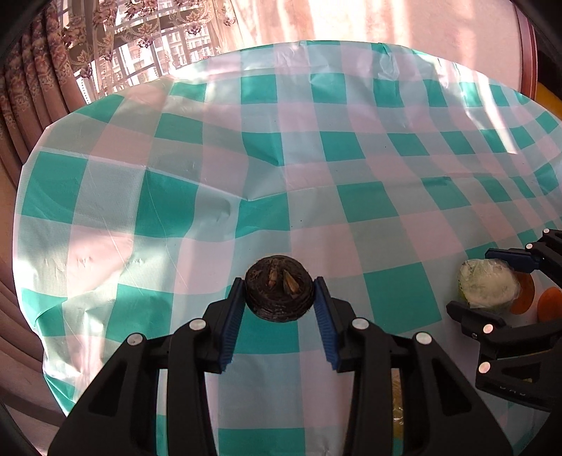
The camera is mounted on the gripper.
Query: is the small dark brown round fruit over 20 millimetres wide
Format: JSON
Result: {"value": true}
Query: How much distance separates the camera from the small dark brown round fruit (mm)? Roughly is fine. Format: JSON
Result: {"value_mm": 105}
